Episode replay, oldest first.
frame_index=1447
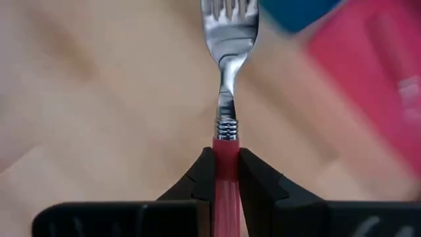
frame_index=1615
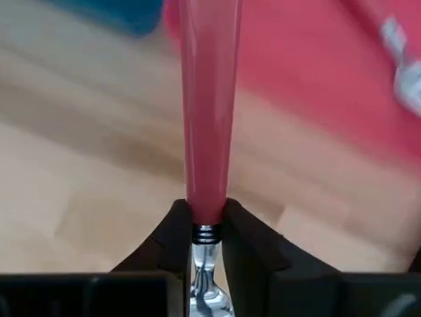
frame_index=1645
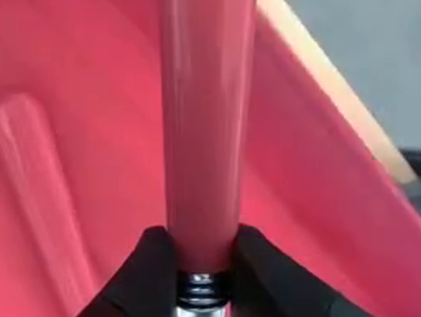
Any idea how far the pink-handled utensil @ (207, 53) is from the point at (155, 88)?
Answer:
115 mm or so.
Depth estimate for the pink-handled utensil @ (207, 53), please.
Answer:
Estimated at 85 mm.
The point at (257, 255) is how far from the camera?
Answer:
Somewhere near 93 mm.
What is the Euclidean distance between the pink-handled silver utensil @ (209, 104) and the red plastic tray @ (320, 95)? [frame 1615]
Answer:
160 mm
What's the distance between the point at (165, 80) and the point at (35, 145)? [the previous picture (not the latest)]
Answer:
It's about 104 mm.
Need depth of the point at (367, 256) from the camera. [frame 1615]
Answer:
The point at (367, 256) sits about 243 mm away.
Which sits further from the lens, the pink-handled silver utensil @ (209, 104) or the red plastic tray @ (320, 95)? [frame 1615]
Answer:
Looks like the red plastic tray.
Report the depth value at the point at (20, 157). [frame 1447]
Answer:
The camera is 202 mm from the point at (20, 157).
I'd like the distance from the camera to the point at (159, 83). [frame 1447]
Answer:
It's about 235 mm away.
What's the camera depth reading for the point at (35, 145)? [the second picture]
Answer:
That's 199 mm.
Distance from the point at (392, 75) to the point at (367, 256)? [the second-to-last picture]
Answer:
I get 139 mm.
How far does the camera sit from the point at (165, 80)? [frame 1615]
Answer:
Its depth is about 206 mm.
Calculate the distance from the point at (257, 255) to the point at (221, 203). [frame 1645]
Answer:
That's roughly 11 mm.
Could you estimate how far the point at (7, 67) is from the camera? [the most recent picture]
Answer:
About 176 mm.
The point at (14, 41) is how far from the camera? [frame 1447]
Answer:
Roughly 218 mm.
